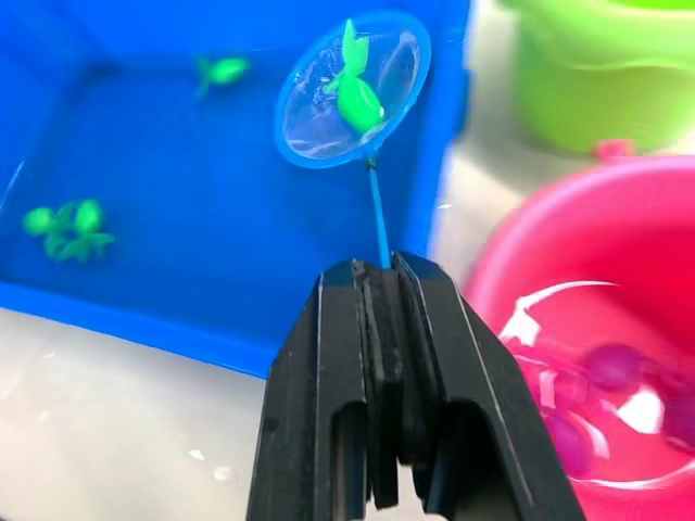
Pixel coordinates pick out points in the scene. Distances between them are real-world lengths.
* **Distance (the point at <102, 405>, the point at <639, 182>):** 26.1 cm
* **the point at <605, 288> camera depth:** 18.4 cm
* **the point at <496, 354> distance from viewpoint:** 6.3 cm
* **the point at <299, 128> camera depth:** 19.1 cm
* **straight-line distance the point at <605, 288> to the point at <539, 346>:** 3.9 cm
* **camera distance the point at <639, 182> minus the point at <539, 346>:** -5.0 cm
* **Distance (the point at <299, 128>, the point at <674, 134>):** 17.4 cm
